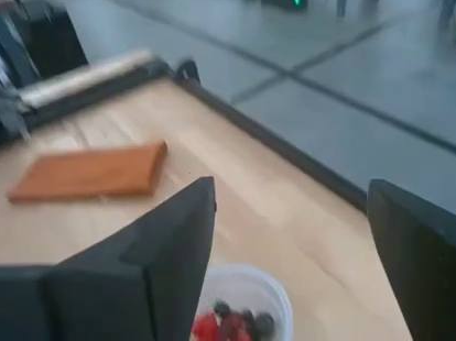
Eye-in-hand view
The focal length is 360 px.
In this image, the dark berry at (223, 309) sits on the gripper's left.
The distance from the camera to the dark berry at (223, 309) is 329 millimeters.
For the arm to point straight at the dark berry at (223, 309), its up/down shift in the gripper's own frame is 206 millimeters down.
